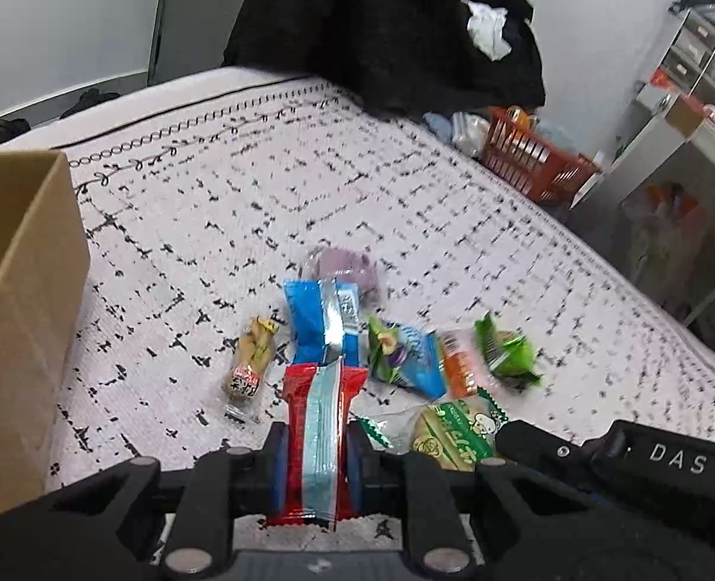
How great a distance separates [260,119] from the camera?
429 millimetres

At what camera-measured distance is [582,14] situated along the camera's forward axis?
26.89 inches

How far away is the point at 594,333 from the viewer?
1.187ft

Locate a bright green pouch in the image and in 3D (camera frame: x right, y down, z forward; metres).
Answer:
[508,352], at (0.101, 0.039, 0.278)

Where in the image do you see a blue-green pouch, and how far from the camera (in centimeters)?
(403, 358), 24.9 centimeters

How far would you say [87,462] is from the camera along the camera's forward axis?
16.7cm

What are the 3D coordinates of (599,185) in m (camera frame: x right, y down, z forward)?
(0.357, -0.159, 0.564)

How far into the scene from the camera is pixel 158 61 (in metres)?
1.330

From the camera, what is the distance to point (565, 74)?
0.770 meters

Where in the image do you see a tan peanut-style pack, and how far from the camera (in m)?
[252,367], 0.219 m

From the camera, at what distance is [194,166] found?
0.346 m

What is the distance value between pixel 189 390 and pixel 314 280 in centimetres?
10.5

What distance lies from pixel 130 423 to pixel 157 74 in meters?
1.585

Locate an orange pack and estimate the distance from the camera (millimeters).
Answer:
[458,370], 260 millimeters

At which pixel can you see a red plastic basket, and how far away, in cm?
(529, 154), 52.2 cm

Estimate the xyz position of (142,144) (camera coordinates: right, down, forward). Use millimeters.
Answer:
(-192, -137, 351)

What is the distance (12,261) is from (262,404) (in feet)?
0.476

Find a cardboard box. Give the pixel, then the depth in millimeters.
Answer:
(2, 310), 117 millimeters

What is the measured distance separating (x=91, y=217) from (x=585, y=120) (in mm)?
905

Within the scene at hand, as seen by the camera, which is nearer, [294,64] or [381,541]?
[381,541]

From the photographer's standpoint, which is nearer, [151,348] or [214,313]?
[151,348]

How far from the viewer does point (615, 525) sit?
0.199 ft

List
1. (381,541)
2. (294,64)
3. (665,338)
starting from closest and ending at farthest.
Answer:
(381,541) → (665,338) → (294,64)
